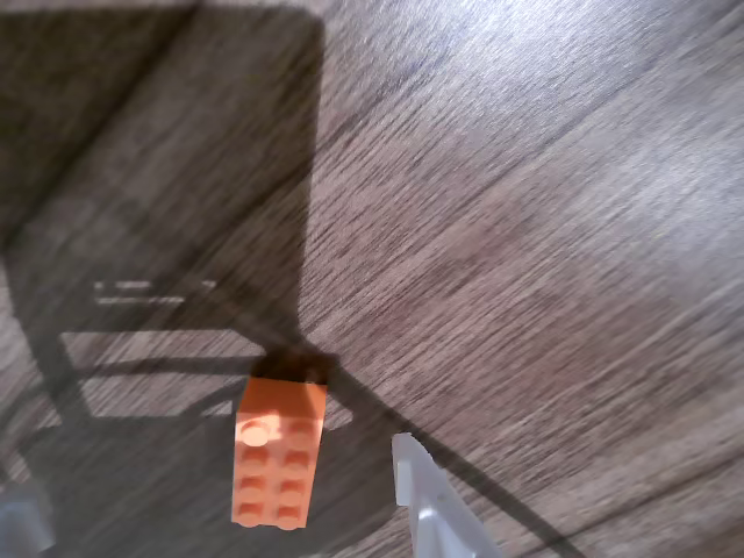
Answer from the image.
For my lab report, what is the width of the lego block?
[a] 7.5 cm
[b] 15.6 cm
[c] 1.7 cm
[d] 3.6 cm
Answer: c
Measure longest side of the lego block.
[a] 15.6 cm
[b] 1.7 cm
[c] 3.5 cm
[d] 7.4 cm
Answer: c
